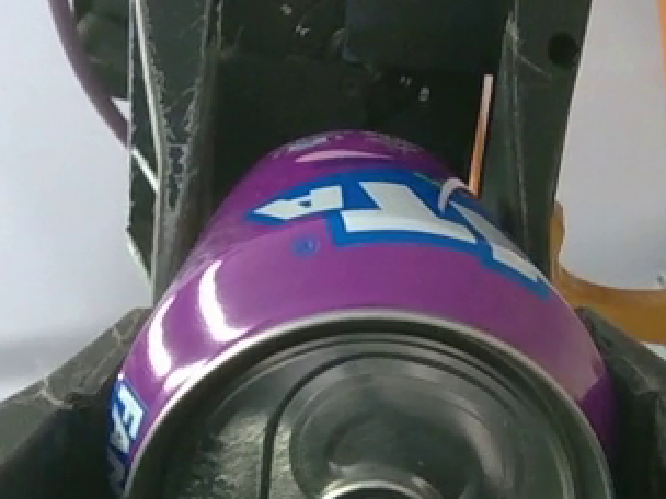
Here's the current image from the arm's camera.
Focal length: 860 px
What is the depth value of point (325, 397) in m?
about 0.092 meters
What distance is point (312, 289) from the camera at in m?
about 0.094 meters
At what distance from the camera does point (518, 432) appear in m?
about 0.094 meters
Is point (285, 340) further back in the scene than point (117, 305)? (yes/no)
no
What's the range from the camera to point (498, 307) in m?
about 0.094 meters
